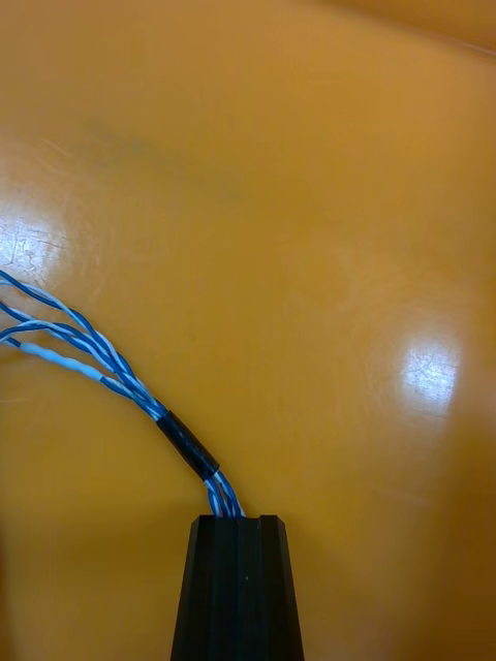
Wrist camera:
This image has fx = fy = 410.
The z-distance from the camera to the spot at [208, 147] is 116mm.
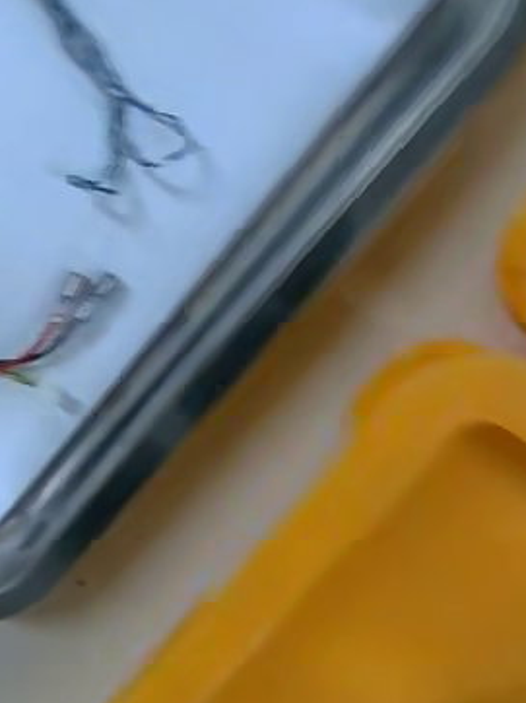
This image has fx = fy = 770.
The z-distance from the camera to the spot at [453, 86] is 188mm.
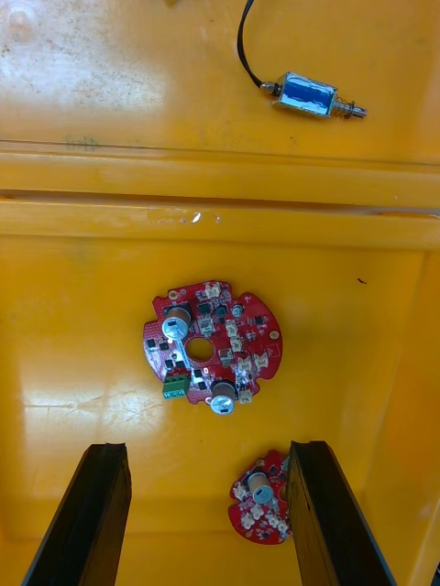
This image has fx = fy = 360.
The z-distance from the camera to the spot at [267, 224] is 158mm.
